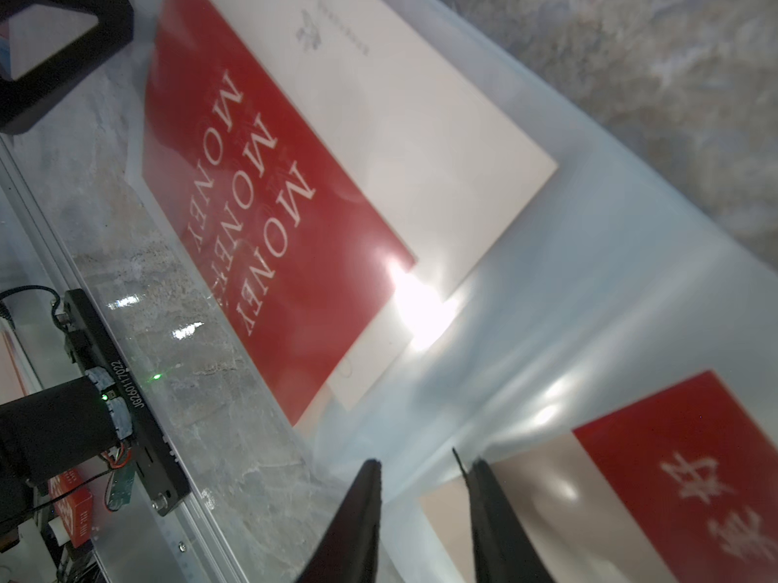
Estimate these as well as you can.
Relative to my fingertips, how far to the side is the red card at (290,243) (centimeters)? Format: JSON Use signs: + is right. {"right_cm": -5.0}
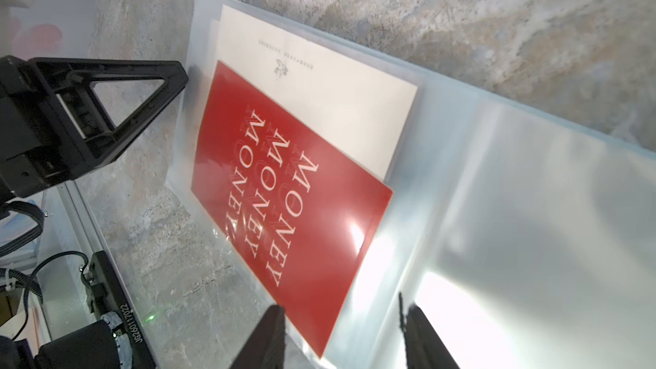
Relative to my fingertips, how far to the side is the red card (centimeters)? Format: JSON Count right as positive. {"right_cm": -2.8}
